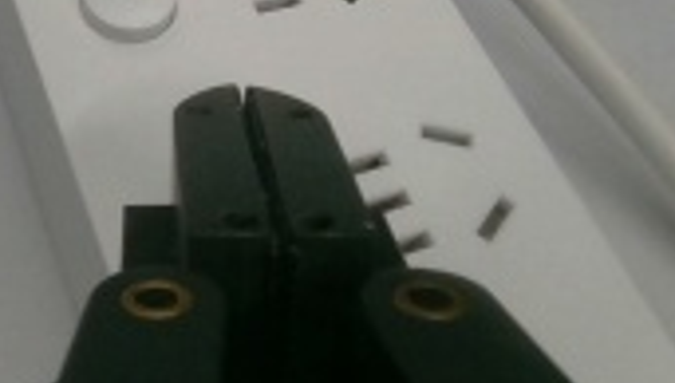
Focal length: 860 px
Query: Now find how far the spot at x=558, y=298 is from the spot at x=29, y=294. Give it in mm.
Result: about 76 millimetres
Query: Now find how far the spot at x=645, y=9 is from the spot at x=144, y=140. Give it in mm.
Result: about 128 millimetres
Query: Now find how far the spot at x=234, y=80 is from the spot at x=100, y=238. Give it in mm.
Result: about 38 millimetres
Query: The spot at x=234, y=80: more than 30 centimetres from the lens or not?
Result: no
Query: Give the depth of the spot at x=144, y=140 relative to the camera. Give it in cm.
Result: about 11.4 centimetres
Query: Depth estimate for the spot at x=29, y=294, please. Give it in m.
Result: about 0.129 metres
